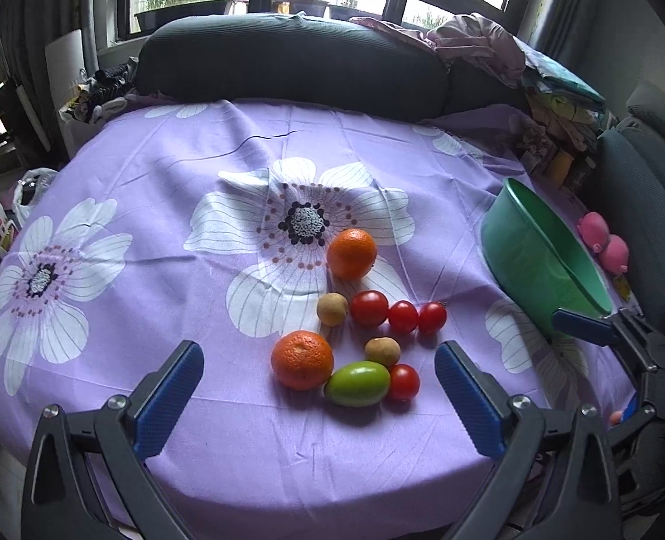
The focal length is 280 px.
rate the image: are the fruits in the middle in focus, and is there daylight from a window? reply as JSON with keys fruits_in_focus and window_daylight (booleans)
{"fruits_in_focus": true, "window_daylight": true}

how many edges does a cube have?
12 edges

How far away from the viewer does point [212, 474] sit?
114 millimetres

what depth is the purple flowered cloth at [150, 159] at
308 millimetres

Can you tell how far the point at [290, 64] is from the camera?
468 millimetres

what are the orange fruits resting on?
The orange fruits are resting on a purple cloth with a white flower print.

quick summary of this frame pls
A two-jawed gripper faces a cluster of small round produce in orange, red, tan and green on a purple flowered cloth, with a green tub to the right and a dark cushioned backrest and windows behind.

